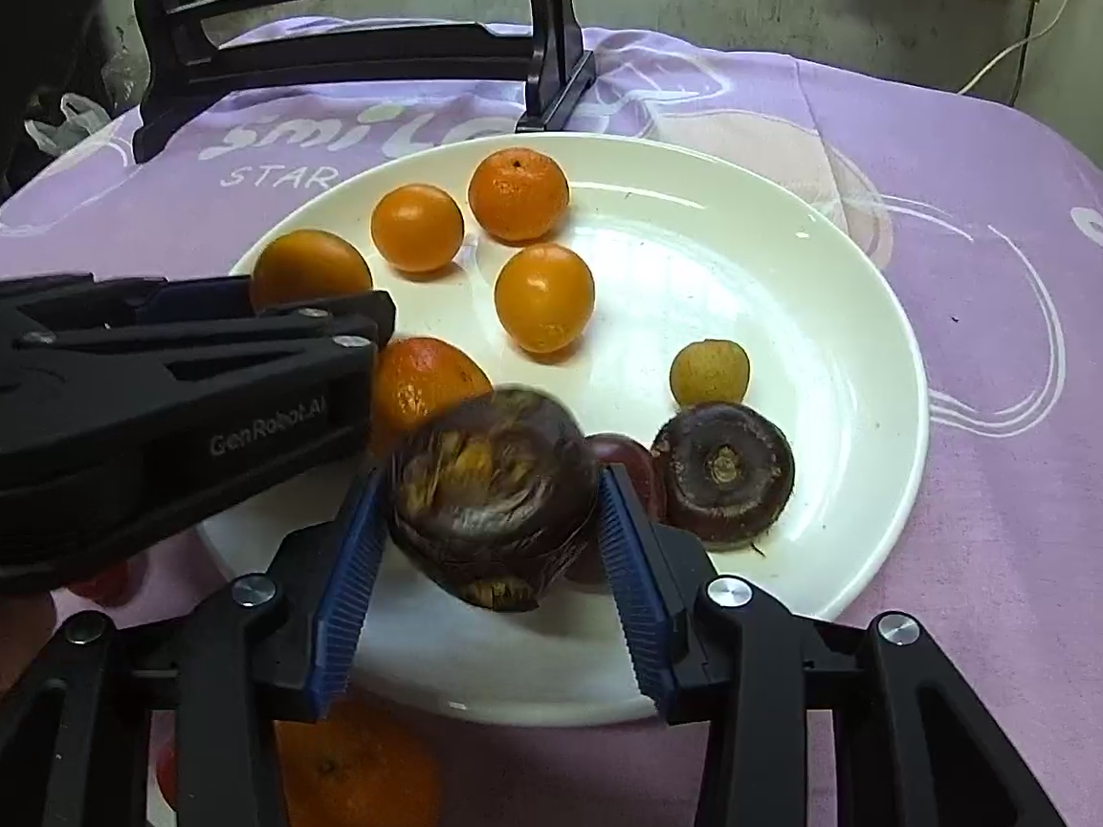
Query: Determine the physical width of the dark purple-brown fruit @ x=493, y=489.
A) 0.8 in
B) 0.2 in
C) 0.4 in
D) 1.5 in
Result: D
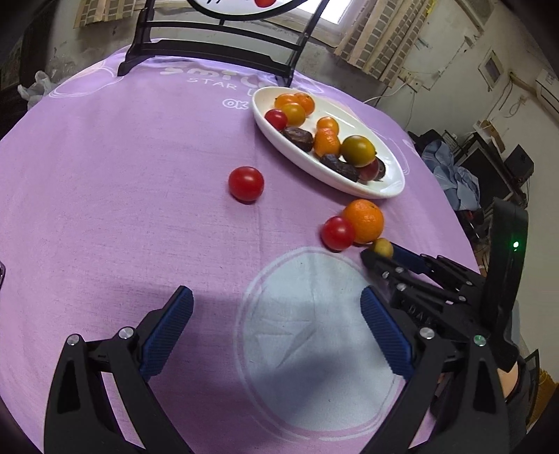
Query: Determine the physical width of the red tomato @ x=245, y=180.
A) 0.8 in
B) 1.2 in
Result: B
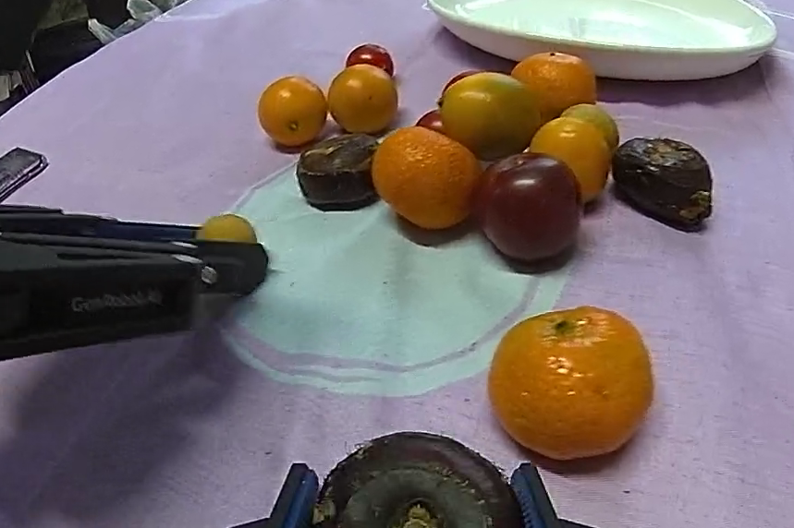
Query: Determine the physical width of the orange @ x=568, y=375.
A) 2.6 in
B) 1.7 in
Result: B
